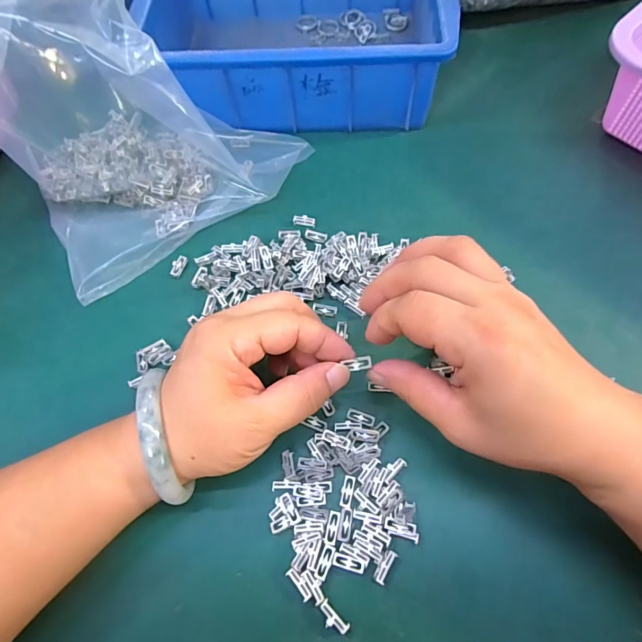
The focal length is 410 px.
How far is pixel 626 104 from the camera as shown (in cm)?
30.0

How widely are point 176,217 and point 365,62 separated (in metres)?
0.18

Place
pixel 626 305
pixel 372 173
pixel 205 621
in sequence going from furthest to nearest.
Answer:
pixel 372 173
pixel 626 305
pixel 205 621

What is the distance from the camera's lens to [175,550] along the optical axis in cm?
22.2

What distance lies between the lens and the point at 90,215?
0.33 meters

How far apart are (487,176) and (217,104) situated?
22.0cm

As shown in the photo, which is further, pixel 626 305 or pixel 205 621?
pixel 626 305

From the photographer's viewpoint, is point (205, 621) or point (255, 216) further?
point (255, 216)

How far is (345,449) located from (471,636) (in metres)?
0.11

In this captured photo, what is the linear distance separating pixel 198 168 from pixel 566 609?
0.37m

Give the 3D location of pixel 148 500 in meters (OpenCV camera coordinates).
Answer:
(-0.084, 0.087, 0.201)

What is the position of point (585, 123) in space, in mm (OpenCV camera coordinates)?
(218, -163, 340)

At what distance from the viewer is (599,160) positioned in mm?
322

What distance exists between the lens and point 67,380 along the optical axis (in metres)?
0.27

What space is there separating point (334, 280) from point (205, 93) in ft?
0.60

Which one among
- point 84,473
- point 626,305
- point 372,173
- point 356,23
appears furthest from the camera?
point 356,23

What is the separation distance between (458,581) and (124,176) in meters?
0.34

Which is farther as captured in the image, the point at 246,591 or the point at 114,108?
the point at 114,108

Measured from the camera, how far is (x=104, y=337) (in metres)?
0.28

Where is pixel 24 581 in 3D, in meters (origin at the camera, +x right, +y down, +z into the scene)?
(-0.129, 0.113, 0.179)

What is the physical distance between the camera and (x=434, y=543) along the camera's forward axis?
8.71 inches

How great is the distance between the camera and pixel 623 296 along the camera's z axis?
277 millimetres

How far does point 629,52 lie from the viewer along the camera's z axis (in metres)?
0.27
